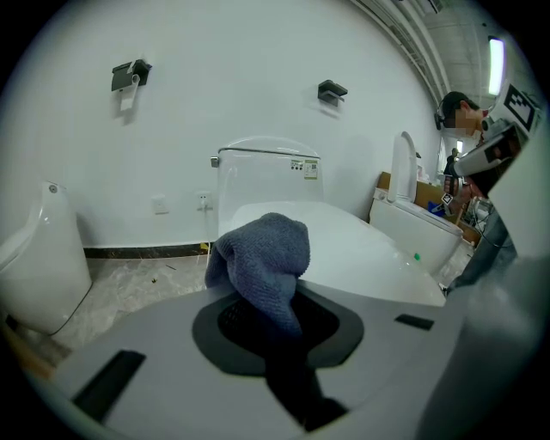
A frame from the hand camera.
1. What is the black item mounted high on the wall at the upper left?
A toilet paper holder
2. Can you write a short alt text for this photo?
A fisheye view of a room with several white toilets against a plain wall and a gripper device in front.
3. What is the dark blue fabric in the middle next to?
It is in front of the central white toilet, at the dark opening of the grey device.
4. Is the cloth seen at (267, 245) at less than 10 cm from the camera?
Yes
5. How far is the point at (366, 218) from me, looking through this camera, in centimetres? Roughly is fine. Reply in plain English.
Roughly 126 cm.
